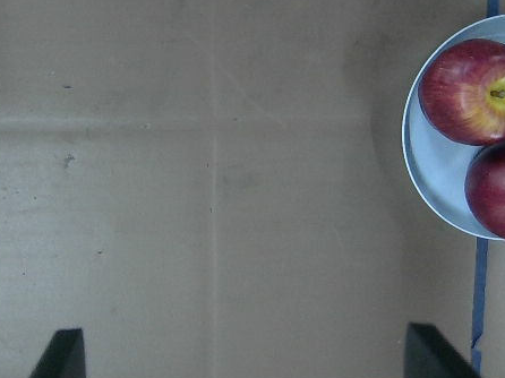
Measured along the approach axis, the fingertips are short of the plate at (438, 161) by 278 mm.
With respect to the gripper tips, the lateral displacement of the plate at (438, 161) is 180 mm to the right.
